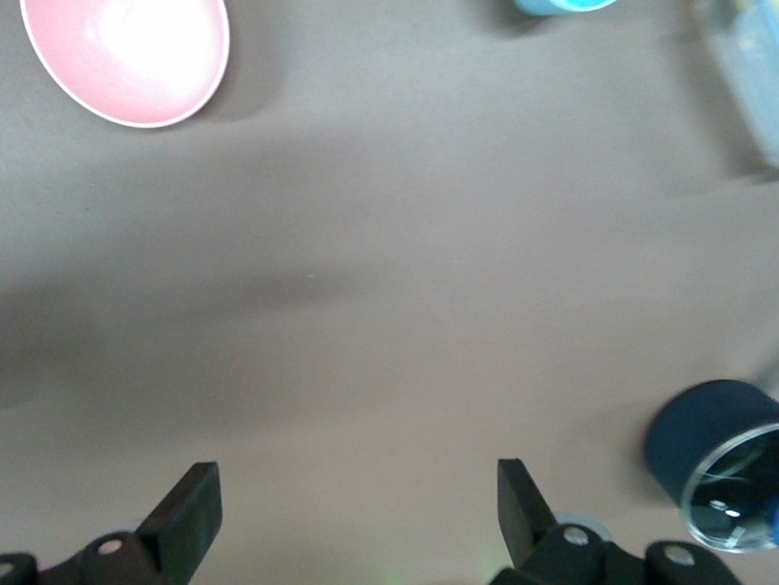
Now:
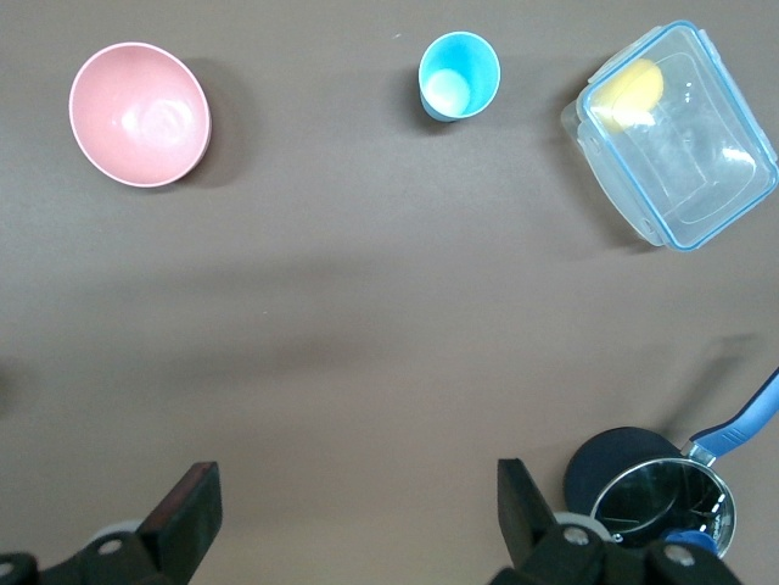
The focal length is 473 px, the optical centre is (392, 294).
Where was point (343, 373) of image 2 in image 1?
[407, 339]
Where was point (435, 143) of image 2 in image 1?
[524, 47]
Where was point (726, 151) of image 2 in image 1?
out of view
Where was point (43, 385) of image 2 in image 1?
[54, 372]
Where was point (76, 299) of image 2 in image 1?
[76, 271]
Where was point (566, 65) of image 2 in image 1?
out of view
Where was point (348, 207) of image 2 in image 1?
[411, 139]
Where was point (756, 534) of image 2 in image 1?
out of view
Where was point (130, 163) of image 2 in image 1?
[122, 93]
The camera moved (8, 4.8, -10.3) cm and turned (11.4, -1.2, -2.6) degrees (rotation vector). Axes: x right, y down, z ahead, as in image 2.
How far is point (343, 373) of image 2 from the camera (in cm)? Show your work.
In image 1: (407, 339)
Lens distortion: small
Without the rotation = (407, 339) rotated by (-11.4, 1.2, 2.6) degrees = (413, 438)
Disparity in x = 413 − 343 = 70 px
Pixels from centre = 413 − 392 = 21 px
Depth = (focal length × move right − pixels from centre × move ahead) ÷ disparity = (473 × 8 − 21 × (-10.3)) ÷ 70 = (3784 − (-216.3)) ÷ 70 = 4000.3 ÷ 70 = 57.1 cm
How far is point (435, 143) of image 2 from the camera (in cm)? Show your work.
In image 1: (524, 47)
Lens distortion: small
Without the rotation = (524, 47) rotated by (-11.4, 1.2, 2.6) degrees = (533, 162)
Disparity in x = 533 − 435 = 98 px
Pixels from centre = 533 − 392 = 141 px
Depth = (focal length × move right − pixels from centre × move ahead) ÷ disparity = (473 × 8 − 141 × (-10.3)) ÷ 98 = (3784 − (-1452.3)) ÷ 98 = 5236.3 ÷ 98 = 53.4 cm
